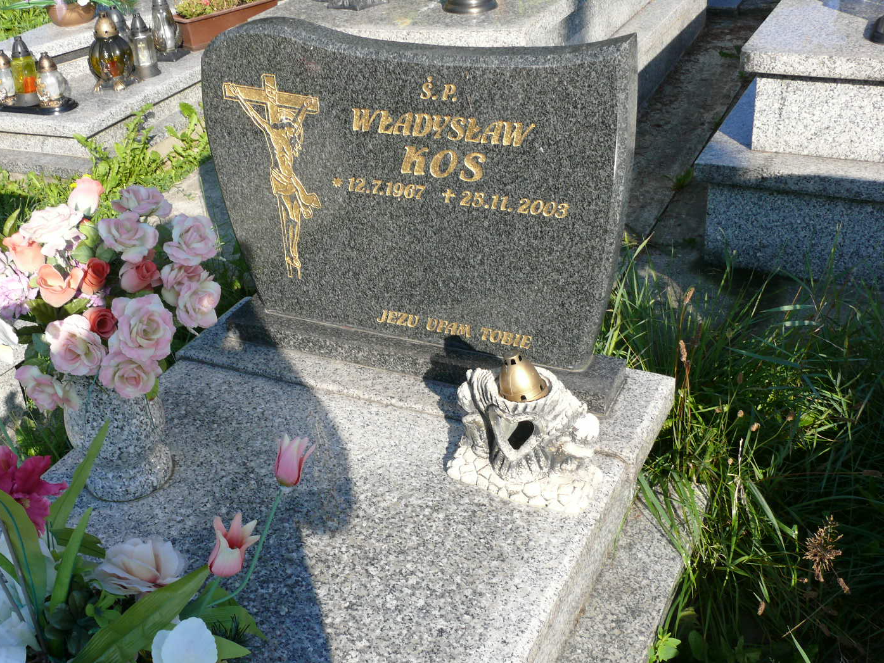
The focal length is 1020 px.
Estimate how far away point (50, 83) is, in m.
3.907
